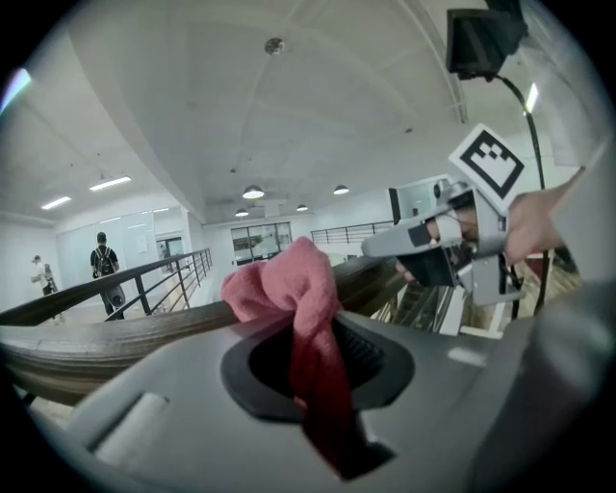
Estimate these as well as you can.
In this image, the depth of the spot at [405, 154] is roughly 3.72 meters.
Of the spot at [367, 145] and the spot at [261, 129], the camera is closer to the spot at [261, 129].
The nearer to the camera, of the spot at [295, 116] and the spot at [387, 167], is the spot at [295, 116].
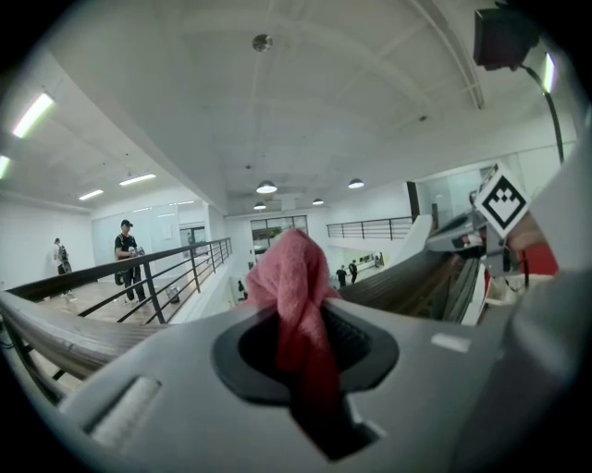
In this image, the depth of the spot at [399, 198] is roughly 4.26 meters.
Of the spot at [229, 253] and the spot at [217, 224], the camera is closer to the spot at [217, 224].
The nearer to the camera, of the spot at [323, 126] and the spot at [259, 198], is the spot at [323, 126].
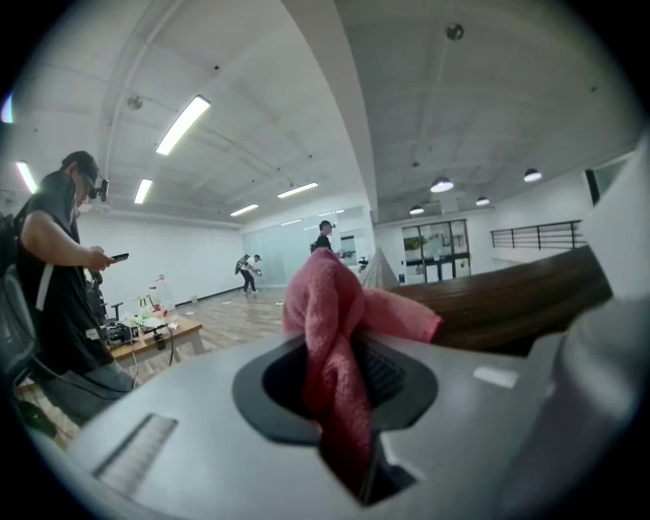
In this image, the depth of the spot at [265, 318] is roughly 2.55 meters.
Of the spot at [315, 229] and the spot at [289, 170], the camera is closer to the spot at [289, 170].
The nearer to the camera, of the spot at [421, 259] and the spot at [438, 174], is the spot at [438, 174].
